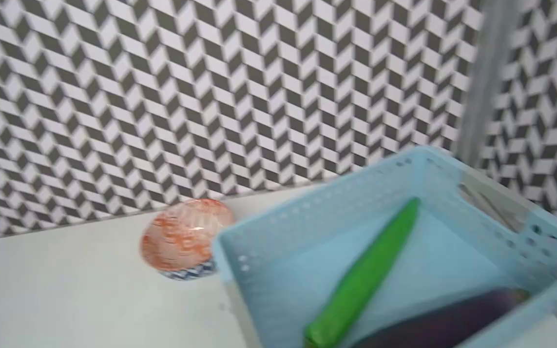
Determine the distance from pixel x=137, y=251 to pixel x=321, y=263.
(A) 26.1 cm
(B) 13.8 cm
(A)
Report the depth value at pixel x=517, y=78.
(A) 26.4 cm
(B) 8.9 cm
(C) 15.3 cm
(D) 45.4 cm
(D)
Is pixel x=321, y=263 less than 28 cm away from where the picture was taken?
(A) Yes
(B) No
(B)
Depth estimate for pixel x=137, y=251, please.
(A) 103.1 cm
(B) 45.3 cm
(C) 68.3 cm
(B)
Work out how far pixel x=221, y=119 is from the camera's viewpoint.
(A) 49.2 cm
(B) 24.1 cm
(A)
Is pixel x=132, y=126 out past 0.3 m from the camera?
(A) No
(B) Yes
(B)
